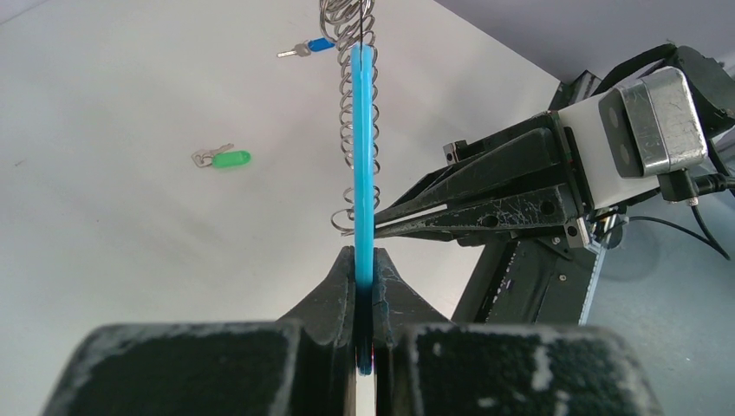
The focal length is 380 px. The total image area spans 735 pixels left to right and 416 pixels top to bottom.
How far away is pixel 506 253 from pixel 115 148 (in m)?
0.530

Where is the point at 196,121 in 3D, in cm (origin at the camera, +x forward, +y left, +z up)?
(49.5, 23.2, 11.9)

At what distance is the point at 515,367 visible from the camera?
1.23 inches

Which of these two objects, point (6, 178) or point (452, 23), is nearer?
point (6, 178)

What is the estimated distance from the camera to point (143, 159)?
1.504ft

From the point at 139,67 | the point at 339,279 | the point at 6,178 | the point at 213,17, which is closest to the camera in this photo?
the point at 339,279

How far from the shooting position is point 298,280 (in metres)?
0.444

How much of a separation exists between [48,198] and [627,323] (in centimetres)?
74.8

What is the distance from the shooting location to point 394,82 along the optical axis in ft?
1.979

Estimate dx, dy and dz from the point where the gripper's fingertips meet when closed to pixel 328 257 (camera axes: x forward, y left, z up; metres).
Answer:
(0.314, 0.049, -0.041)

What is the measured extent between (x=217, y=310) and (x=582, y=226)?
14.36 inches

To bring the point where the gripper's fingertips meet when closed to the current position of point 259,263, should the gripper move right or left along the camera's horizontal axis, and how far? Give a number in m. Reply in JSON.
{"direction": "left", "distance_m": 0.129}

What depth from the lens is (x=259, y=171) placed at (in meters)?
0.487

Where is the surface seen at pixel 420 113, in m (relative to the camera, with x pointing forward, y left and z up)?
(0.590, -0.079, 0.154)

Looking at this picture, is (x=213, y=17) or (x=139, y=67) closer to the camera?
(x=139, y=67)

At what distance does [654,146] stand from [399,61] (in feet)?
1.724

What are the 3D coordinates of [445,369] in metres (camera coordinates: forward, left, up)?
(0.031, -0.006, -0.013)

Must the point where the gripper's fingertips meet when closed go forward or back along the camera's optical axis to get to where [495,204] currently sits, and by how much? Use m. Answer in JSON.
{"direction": "forward", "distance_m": 0.065}

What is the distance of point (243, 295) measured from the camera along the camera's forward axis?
0.422 metres

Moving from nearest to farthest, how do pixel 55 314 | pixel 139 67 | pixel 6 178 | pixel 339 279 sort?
pixel 339 279, pixel 55 314, pixel 6 178, pixel 139 67

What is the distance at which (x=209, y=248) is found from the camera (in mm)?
434

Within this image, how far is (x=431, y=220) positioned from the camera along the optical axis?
0.743ft

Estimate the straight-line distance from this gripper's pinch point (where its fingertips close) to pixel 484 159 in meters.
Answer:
0.105

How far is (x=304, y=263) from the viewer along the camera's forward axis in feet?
1.485

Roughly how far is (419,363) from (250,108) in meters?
0.542

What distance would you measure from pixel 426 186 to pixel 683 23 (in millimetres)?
633

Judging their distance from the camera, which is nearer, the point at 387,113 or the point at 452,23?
the point at 387,113
